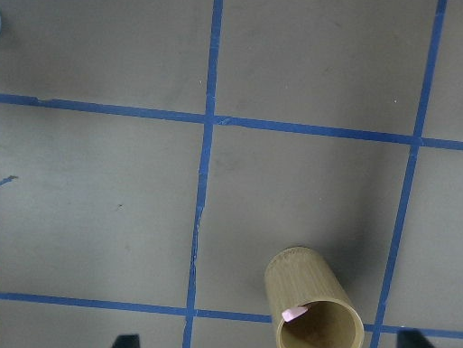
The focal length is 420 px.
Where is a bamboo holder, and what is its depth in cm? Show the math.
Location: (319, 343)
Edge pixels: (275, 331), (344, 291)
Span in pixels = sqrt((344 - 275)^2 + (331 - 291)^2) = 80 px
Actual span ≈ 7.7 cm
Depth = focal length * actual span / span in pixels = 420 * 7.7 / 80 = 40.4 cm
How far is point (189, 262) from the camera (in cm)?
50.6
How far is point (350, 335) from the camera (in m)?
0.406
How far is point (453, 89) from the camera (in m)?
0.464
